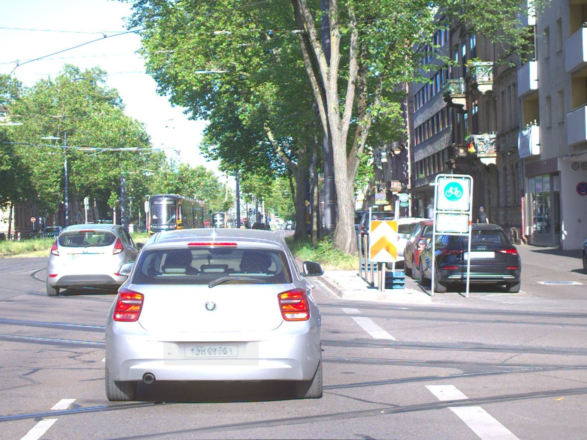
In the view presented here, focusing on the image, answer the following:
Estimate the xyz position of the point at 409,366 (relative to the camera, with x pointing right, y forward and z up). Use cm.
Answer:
(117, 1268, -147)

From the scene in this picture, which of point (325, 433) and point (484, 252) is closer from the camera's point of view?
point (325, 433)

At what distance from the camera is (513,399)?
10327mm

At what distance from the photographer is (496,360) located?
43.1ft

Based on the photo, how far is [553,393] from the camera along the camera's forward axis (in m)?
10.6

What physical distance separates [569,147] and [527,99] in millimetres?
9417

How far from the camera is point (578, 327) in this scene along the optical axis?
1695 centimetres

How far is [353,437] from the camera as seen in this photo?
857 cm

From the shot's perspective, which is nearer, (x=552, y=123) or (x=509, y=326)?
(x=509, y=326)

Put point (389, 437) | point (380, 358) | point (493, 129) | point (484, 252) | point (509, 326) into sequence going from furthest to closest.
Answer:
1. point (493, 129)
2. point (484, 252)
3. point (509, 326)
4. point (380, 358)
5. point (389, 437)

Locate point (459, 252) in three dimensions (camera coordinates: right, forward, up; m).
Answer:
(3.40, 25.71, -0.66)

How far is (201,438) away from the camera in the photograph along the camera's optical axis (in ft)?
28.1

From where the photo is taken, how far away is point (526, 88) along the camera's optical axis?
196ft

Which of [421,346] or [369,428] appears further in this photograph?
[421,346]

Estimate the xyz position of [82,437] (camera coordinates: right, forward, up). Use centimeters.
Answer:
(-148, 880, -151)

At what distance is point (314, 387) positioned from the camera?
9.54 metres

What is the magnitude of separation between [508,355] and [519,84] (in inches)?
1905

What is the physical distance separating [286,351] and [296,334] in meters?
0.16

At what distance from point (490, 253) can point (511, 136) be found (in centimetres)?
3944

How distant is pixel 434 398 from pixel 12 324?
30.2 feet

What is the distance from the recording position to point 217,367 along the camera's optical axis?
9.29m

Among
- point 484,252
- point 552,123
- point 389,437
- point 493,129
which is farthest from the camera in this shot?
point 493,129

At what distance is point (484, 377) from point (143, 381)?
3822mm
